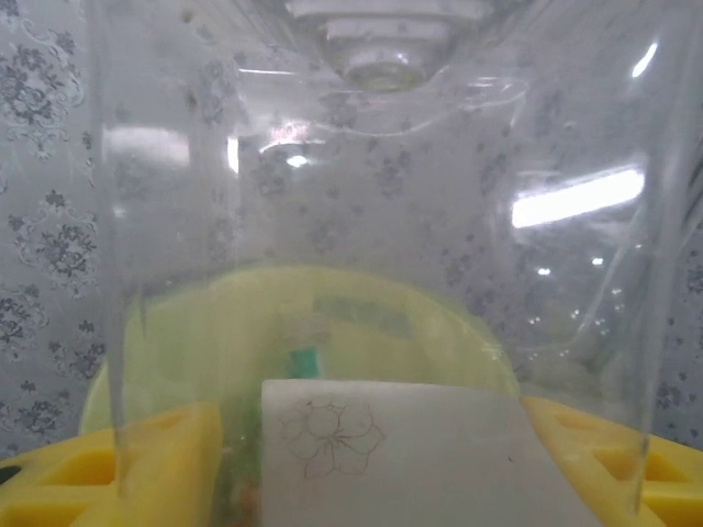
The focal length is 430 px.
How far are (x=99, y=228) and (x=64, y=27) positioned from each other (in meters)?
0.148

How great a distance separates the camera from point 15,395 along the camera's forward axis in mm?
408

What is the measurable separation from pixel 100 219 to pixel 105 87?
4.06 inches

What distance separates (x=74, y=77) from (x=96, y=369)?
0.910 ft

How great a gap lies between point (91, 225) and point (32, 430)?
0.251 metres

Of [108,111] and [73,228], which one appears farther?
[73,228]

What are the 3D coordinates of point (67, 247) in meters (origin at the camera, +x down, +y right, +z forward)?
(-0.014, -0.238, 0.351)

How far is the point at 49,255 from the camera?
350 millimetres

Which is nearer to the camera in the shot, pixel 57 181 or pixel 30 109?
pixel 30 109

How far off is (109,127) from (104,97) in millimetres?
23

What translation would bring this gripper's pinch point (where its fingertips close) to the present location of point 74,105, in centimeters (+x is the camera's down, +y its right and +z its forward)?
(-14.6, -20.0, 20.7)

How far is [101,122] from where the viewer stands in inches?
12.64

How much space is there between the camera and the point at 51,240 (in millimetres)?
343

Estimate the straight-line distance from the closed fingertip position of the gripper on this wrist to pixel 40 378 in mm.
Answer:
444

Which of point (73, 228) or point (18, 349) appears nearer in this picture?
point (73, 228)

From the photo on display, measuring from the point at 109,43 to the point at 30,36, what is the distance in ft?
0.155

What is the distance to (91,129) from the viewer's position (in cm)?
31.2

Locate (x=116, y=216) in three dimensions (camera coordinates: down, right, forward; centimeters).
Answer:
(-3.9, -19.8, 35.3)

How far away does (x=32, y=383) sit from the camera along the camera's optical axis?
0.408 meters

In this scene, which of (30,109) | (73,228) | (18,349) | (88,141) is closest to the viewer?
(30,109)

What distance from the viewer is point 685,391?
66.8 cm

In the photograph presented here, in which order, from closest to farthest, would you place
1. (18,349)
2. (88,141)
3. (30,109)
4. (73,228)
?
(30,109)
(88,141)
(73,228)
(18,349)

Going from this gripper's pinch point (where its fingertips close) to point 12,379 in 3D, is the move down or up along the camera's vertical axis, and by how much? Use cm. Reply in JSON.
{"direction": "down", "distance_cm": 7.2}

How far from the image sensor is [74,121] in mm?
305

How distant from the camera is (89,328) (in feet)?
1.309

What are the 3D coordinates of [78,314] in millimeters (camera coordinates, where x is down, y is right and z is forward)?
(46, -252, 387)
